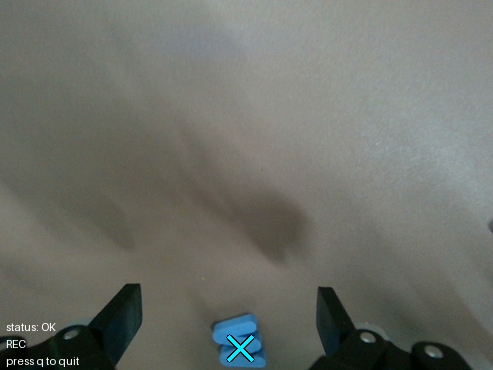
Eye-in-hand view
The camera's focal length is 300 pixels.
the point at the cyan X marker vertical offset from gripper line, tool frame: 52 mm down
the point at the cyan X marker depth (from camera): 205 mm
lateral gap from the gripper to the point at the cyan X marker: 5 mm to the right
